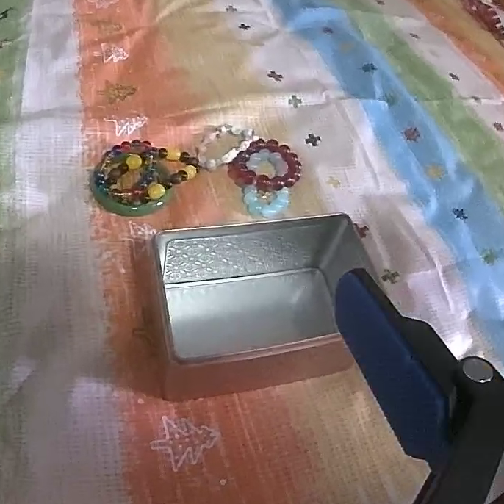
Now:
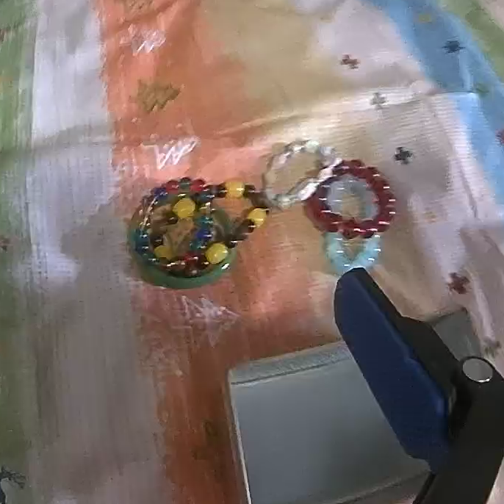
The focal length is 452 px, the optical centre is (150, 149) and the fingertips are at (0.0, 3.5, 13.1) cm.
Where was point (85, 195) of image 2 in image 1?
[59, 149]
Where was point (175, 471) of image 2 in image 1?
[116, 341]
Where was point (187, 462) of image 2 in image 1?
[126, 336]
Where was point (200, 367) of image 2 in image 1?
[140, 269]
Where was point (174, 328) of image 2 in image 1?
[121, 238]
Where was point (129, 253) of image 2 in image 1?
[90, 190]
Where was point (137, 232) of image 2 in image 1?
[97, 174]
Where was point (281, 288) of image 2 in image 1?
[206, 220]
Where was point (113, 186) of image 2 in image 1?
[81, 144]
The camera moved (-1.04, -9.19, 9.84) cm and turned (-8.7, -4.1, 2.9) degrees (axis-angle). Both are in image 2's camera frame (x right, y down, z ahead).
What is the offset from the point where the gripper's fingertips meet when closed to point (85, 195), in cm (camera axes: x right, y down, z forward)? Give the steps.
Match in image 1: (59, 149)
Lens distortion: small
Corrected for the turn = (59, 149) rotated by (8.7, 4.1, -2.9) degrees = (90, 84)
Shift in y = 84 - 195 = -111 px
Pixels from centre = 84 - 149 = -65 px
Depth = (focal length * move down - pixels from centre * move ahead) / shift = (452 * (-9.19) - (-65) * 9.84) / (-111) = (-4153.88 - (-639.6)) / (-111) = -3514.28 / (-111) = 31.7 cm
Right of the camera = (x - centre x) * depth / focal length = (85 - 150) * 31.7 / 452 = -4.6 cm
Down from the camera = (y - centre y) * depth / focal length = (195 - 149) * 31.7 / 452 = 3.2 cm
Offset = (right, down, depth) - fingertips = (-4.6, 3.2, 31.7) - (0.0, 3.5, 13.1) = (-4.6, -0.3, 18.6) cm
If I closed now, would that point be between the fingertips? no
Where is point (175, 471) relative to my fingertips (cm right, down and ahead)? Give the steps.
Match in image 1: (116, 341)
Lens distortion: too large to triangulate
Depth by eye ≈ 20.6 cm
Right of the camera ≈ 1.4 cm
Down from the camera ≈ 18.0 cm
Offset = (right, down, depth) - fingertips = (1.4, 18.0, 20.6) - (0.0, 3.5, 13.1) = (1.4, 14.5, 7.5) cm
If I closed now, would that point be between the fingertips? no
